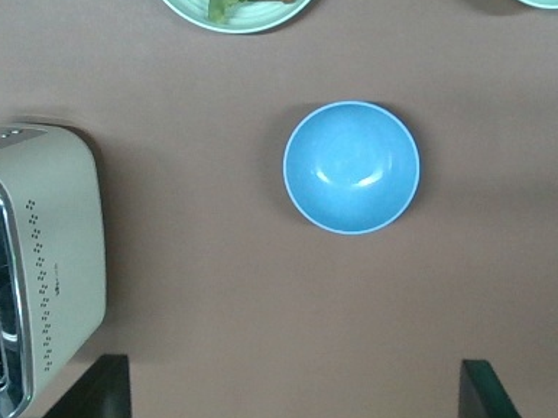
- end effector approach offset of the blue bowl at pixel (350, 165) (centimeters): 44
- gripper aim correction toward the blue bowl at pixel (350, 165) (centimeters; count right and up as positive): [3, 4]
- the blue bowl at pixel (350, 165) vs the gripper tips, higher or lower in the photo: higher
